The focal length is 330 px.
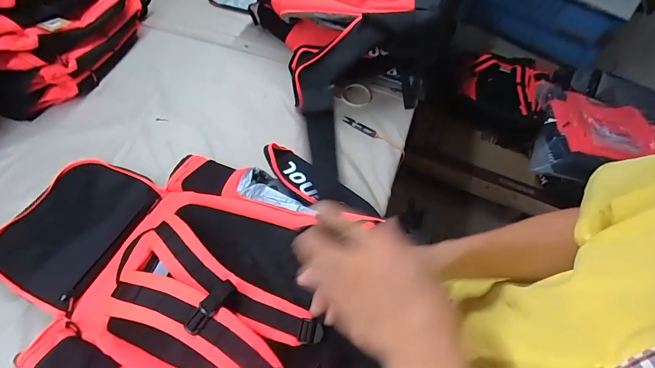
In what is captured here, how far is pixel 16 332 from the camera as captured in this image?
1.978 ft

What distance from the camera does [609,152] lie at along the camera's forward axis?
1403mm

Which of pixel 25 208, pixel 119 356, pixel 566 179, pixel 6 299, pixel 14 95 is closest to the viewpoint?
pixel 119 356

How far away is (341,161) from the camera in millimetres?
792

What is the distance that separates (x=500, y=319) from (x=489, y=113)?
4.793 ft

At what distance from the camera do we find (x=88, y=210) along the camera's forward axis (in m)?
0.715

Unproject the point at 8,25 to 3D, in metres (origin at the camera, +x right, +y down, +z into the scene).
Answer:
(-0.671, -0.334, 0.694)

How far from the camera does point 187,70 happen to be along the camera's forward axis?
94.0 cm

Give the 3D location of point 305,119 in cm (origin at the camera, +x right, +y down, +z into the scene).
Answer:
(-5.7, -17.2, 86.2)

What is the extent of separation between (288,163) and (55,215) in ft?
1.637

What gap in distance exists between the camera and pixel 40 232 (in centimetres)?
68.0

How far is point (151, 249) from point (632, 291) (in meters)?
0.607

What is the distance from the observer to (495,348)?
0.310 m

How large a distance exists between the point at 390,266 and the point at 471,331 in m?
0.161

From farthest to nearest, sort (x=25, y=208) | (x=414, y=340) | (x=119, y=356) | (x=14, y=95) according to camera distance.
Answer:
1. (x=14, y=95)
2. (x=25, y=208)
3. (x=119, y=356)
4. (x=414, y=340)

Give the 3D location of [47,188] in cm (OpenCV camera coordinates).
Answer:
(-61.2, 0.9, 72.9)

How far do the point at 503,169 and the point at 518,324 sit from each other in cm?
144.8

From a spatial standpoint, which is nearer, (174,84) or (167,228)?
(167,228)

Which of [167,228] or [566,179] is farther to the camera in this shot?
[566,179]

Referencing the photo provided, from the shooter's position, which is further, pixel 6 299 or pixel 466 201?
pixel 466 201

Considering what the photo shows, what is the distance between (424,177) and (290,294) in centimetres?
100.3

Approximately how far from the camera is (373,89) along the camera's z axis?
92.4 centimetres

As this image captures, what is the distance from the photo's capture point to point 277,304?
481mm
